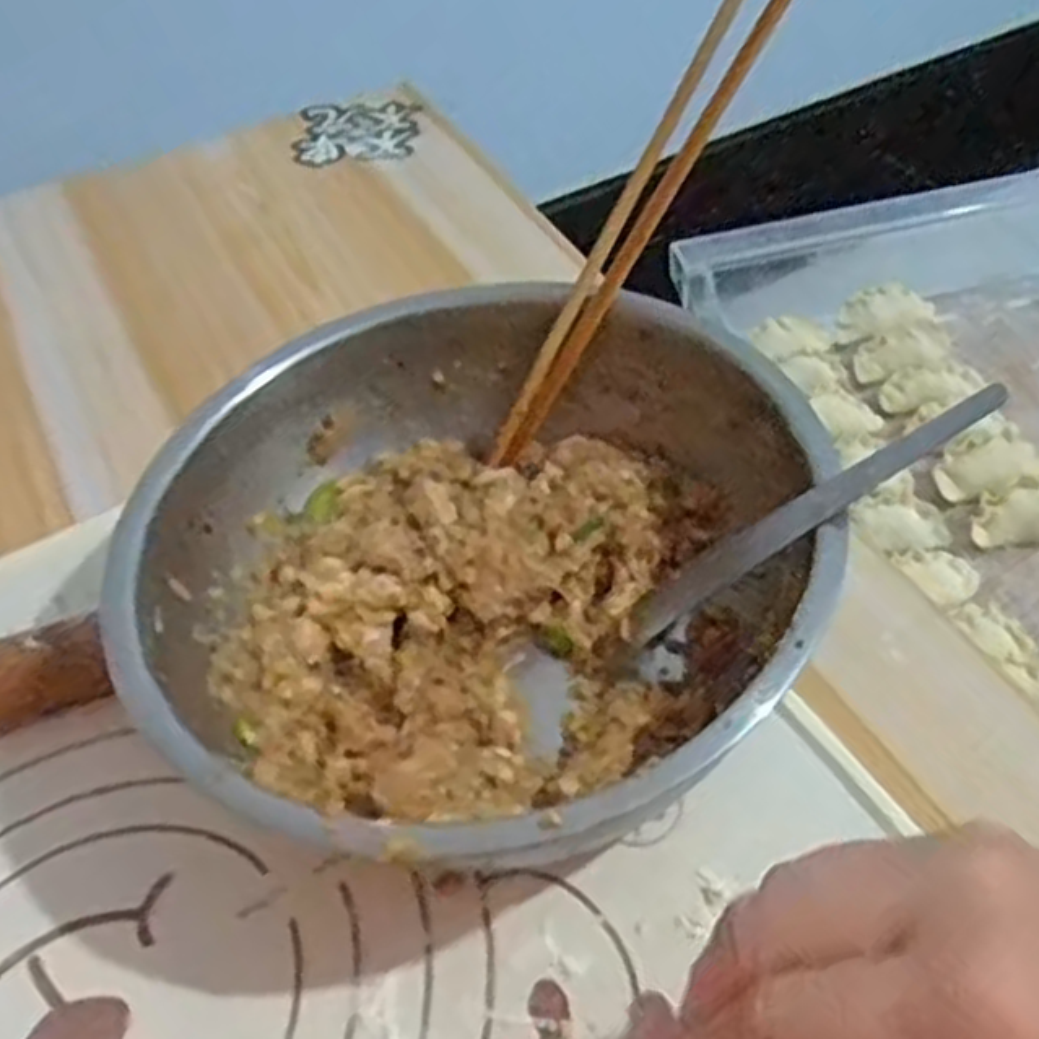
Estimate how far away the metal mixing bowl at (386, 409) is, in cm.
38.9
